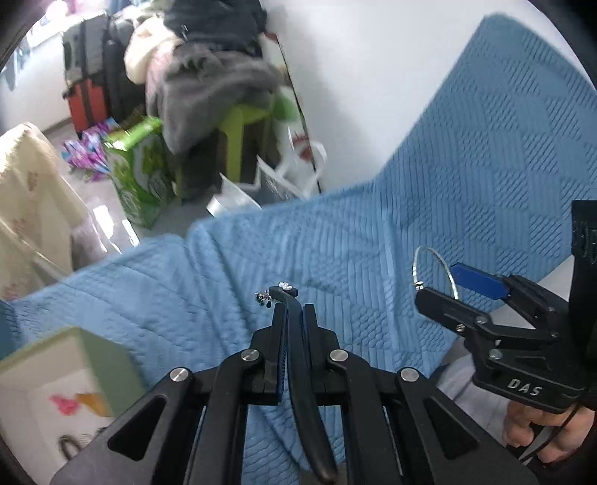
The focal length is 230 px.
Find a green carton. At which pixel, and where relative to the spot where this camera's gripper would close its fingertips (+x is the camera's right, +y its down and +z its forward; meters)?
(142,172), offset (-0.460, -0.275, 0.434)

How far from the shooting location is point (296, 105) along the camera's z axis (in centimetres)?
65.4

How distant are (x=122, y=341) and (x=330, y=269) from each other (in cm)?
28.9

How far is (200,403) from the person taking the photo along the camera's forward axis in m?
0.07

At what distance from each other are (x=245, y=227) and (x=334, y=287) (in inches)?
5.82

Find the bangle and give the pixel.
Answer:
[429,249]

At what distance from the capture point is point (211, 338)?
22.6 cm

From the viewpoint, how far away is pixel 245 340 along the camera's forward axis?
0.23 meters

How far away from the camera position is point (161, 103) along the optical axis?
0.50m

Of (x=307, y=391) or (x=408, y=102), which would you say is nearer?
(x=307, y=391)

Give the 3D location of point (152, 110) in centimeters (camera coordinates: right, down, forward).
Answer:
(-47.2, -46.7, 55.4)

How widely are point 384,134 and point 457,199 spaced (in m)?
0.26

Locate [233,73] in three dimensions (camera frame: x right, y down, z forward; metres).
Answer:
(-0.138, -0.410, 0.401)

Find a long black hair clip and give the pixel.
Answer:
[286,294]

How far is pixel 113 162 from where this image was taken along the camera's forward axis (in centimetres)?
48.2

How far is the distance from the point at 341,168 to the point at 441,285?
0.43 m

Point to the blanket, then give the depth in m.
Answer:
(336, 243), 0.350 m

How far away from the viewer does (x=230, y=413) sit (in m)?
0.05

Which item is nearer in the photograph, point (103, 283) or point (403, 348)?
point (103, 283)

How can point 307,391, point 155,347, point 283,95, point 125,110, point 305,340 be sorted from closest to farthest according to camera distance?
point 307,391
point 305,340
point 155,347
point 283,95
point 125,110

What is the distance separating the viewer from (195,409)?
62mm
